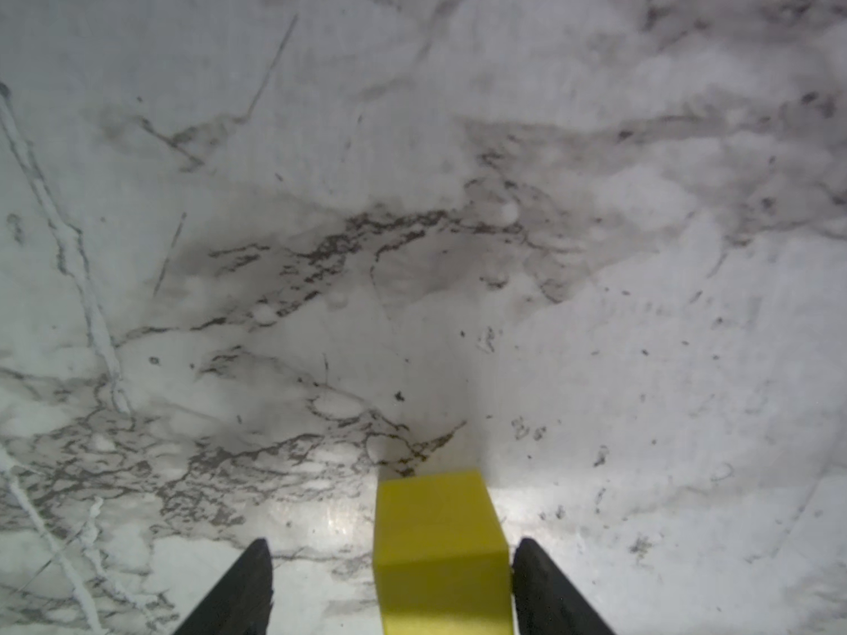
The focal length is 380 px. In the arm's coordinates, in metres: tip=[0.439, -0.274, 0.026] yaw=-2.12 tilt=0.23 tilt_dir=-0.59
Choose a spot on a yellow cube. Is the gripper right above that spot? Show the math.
Yellow cube: pixel (442, 568)
Where the gripper would land: (385, 566)
Error right in the picture ≈ 0.013 m
Error up in the picture ≈ 0.007 m
Picture right, in the arm's axes = (cos(yaw), sin(yaw)) = (cos(-2.12), sin(-2.12)) = (-0.522, -0.853)
Picture up, in the arm's axes = (-sin(yaw), cos(yaw)) = (0.853, -0.522)
Move = error right · picture right + error up · picture up = 0.013 · (-0.522, -0.853) + 0.007 · (0.853, -0.522) = (-0.001, -0.015) m
Goal = tip + move = (0.439, -0.274) + (-0.001, -0.015) = (0.438, -0.289) m
Length of the move = √((-0.001)² + (-0.015)²) = 0.015 m
Lined up (within 0.02 m)? 0.015 < 0.02, so yes
